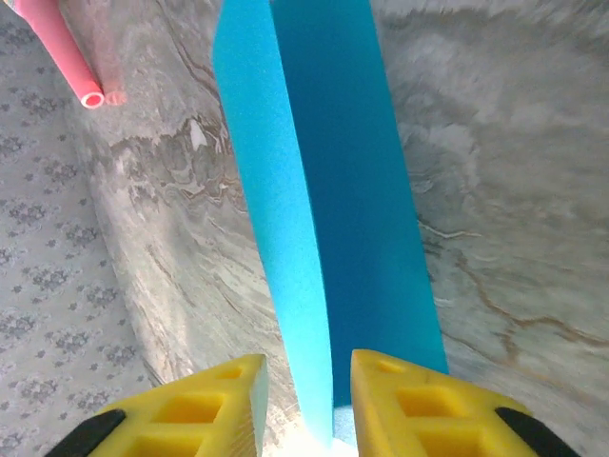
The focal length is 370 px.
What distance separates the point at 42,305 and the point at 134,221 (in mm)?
341

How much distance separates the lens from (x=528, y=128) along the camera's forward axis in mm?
82

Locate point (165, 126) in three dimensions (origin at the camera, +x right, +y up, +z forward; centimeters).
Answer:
(-9.9, 7.2, 26.1)

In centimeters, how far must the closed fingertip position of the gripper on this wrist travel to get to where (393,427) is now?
3.7

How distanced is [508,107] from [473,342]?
0.217 ft

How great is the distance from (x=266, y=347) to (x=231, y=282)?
48 millimetres

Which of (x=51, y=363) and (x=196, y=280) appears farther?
(x=51, y=363)

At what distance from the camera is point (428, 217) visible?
109 mm

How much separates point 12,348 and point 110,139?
430mm

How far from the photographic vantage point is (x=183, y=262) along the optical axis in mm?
318

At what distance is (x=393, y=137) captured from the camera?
10.5 centimetres

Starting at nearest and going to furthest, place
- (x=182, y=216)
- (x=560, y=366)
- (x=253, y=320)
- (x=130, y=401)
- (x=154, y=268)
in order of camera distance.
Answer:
(x=130, y=401)
(x=560, y=366)
(x=253, y=320)
(x=182, y=216)
(x=154, y=268)

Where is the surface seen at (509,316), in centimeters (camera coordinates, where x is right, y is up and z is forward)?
(5.4, -2.3, 9.8)

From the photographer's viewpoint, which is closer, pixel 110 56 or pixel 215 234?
pixel 215 234

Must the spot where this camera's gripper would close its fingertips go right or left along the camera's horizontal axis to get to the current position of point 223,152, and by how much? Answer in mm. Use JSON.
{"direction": "left", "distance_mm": 46}

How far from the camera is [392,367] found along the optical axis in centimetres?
8.1

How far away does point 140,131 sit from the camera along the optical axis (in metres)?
0.309

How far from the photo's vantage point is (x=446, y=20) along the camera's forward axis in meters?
0.089

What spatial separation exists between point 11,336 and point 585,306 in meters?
0.753

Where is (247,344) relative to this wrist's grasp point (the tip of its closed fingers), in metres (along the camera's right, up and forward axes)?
(-0.040, -0.043, 0.158)

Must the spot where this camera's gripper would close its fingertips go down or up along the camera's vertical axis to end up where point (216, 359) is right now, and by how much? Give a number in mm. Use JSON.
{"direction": "down", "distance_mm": 78}

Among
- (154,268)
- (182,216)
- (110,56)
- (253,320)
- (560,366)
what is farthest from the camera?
(154,268)

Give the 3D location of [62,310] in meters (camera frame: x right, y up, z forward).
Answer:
(-0.417, -0.140, 0.630)

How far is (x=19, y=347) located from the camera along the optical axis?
1.953ft

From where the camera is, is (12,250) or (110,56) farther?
(12,250)

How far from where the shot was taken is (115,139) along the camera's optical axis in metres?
0.385
